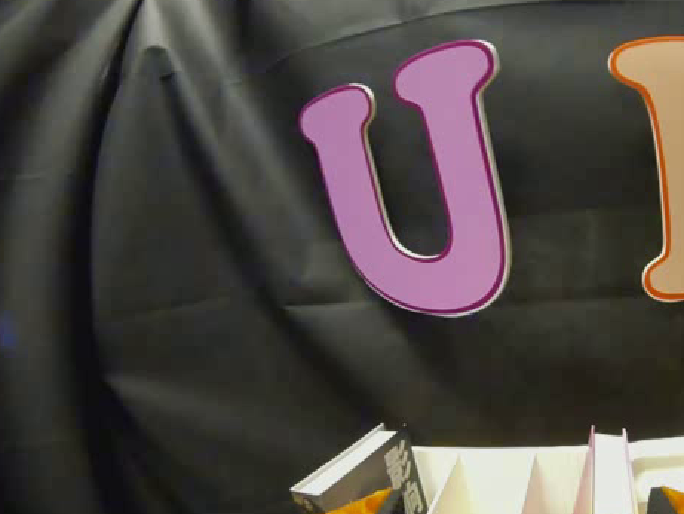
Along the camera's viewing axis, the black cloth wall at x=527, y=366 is 20.3 inches out.
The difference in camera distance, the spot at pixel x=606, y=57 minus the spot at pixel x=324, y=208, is -8.6 inches.
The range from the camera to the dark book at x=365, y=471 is 14.4 inches.
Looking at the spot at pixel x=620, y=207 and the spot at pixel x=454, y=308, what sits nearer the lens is the spot at pixel x=620, y=207.
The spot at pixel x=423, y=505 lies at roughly 16.7 inches from the camera.
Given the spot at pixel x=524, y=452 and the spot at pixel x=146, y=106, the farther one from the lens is the spot at pixel x=146, y=106.
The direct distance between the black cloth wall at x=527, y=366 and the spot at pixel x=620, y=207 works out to 9.5 inches.
